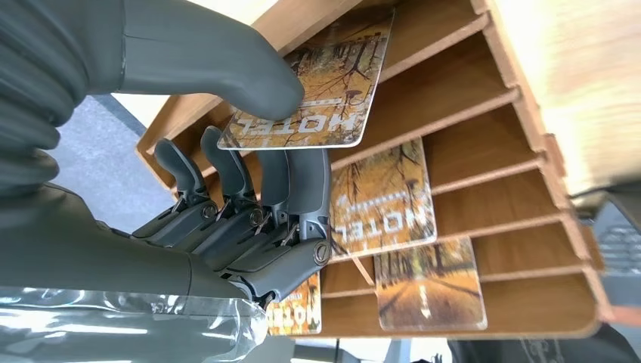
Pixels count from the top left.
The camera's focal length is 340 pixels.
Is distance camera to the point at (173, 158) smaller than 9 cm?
no
